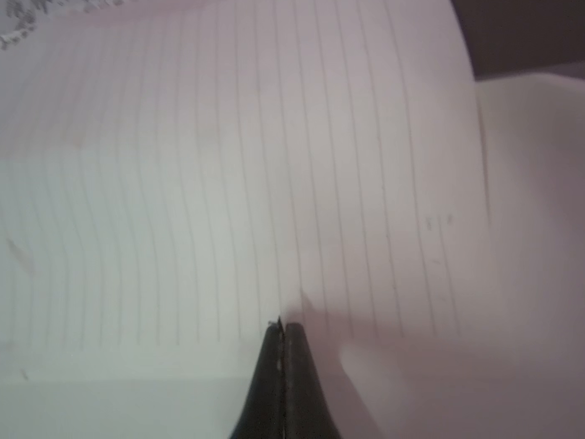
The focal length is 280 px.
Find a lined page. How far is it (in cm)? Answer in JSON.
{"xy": [227, 161], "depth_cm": 10.3}
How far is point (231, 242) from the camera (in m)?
0.104
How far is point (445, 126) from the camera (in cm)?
9.6
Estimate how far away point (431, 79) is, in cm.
9.8
